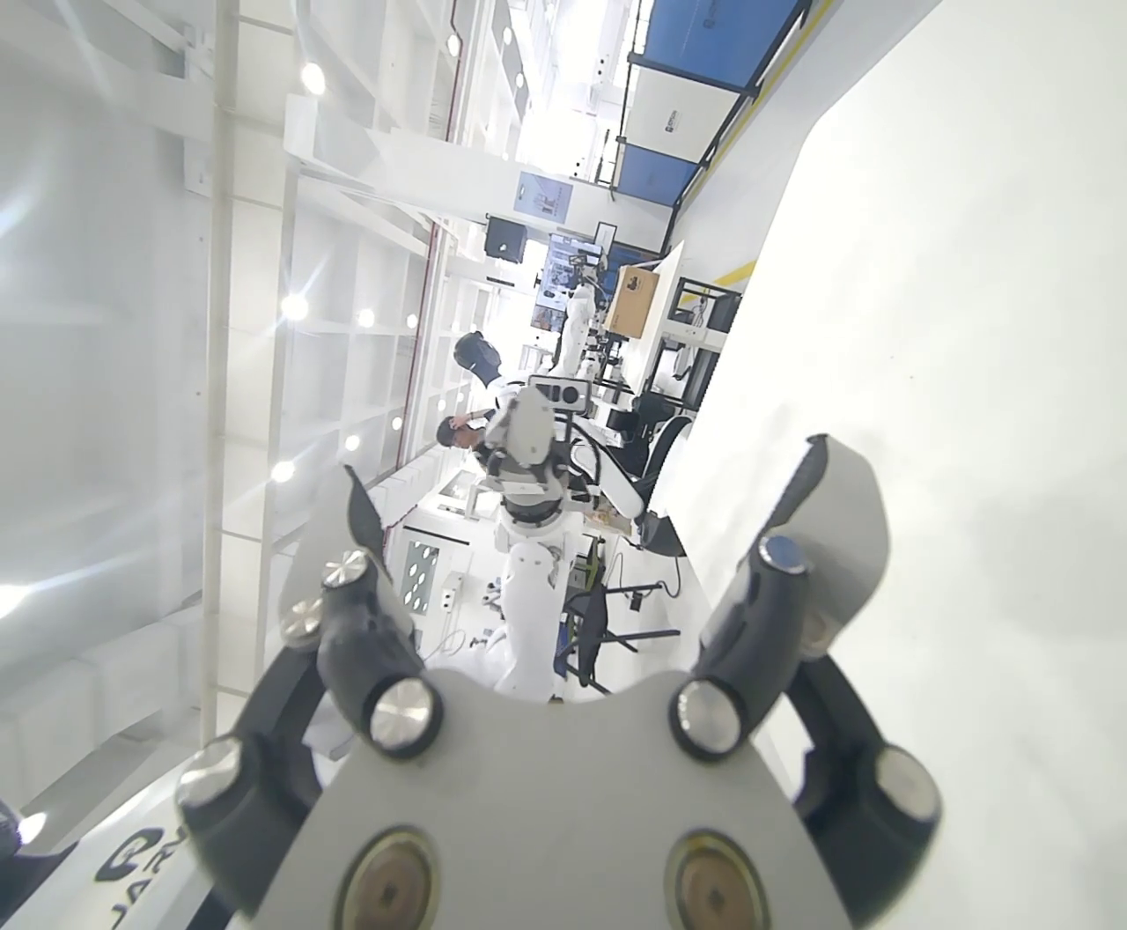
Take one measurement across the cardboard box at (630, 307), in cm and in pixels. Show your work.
Physical size ~ 30.2 cm
Endpoints: (623, 336), (640, 268)
Size in pixels = sqrt((640 - 623)**2 + (336 - 268)**2) = 70 px
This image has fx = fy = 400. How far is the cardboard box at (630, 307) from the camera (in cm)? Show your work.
Distance = focal length * physical size / size in pixels = 400 * 30.2 / 70 = 172.6 cm
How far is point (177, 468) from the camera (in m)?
3.311
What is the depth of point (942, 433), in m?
0.227
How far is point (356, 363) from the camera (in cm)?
454.5
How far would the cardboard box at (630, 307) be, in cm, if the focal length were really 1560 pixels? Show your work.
Distance = focal length * physical size / size in pixels = 1560 * 30.2 / 70 = 673.0 cm
